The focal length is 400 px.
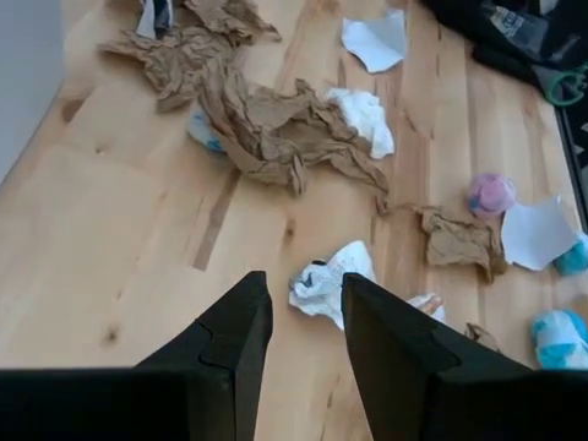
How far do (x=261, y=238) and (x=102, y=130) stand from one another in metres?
0.145

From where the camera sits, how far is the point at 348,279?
0.103 metres

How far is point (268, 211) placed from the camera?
31.0cm

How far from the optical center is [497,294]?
1.156 ft

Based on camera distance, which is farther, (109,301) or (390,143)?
(390,143)

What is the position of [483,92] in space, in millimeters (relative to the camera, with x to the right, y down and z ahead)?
(238, -161, 514)

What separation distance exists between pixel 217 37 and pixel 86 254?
0.739 ft

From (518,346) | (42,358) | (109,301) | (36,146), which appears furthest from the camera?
(518,346)

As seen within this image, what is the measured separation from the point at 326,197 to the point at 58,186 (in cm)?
20.2

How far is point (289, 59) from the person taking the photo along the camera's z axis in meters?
0.409

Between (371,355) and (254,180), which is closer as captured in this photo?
(371,355)

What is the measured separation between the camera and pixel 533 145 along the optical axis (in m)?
0.494

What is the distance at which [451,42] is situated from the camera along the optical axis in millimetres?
553

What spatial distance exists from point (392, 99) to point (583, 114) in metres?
0.457

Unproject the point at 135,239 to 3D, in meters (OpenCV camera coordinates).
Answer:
(-0.107, 0.013, 0.260)

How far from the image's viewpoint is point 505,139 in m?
0.479

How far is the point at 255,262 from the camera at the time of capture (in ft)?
0.932

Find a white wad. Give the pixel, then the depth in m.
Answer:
(328, 281), 0.283 m
